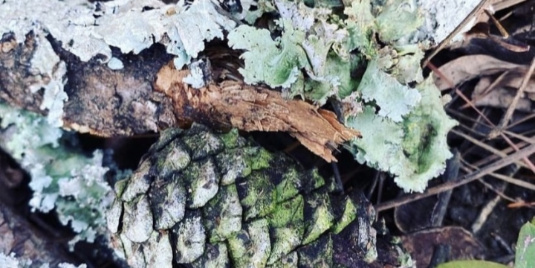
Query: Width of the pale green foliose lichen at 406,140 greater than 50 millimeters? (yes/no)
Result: no
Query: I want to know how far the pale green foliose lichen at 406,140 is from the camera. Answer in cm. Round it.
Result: Looking through the camera, the pale green foliose lichen at 406,140 is about 21 centimeters away.
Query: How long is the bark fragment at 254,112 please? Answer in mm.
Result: Measured along its longest side, the bark fragment at 254,112 is about 49 millimeters.
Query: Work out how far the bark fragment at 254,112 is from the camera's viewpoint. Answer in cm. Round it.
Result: From the lens, the bark fragment at 254,112 is about 20 centimeters away.
